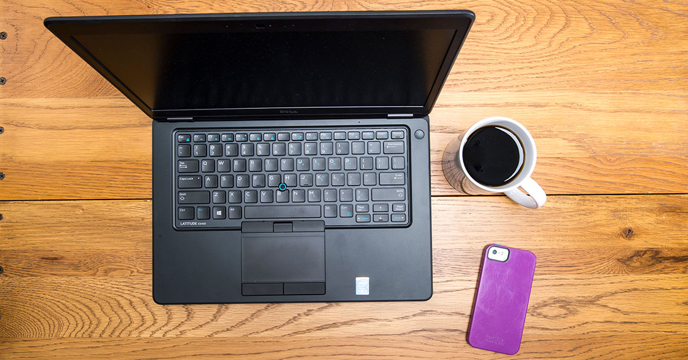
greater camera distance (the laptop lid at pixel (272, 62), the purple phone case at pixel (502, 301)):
The purple phone case
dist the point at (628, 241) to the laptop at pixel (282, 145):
0.421 metres
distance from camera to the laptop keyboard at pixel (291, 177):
0.533 metres
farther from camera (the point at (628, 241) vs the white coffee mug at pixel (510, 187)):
The point at (628, 241)
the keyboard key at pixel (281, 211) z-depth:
0.532 metres
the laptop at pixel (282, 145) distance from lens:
0.535 metres
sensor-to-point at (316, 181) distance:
0.533 metres
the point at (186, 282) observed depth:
0.540 metres
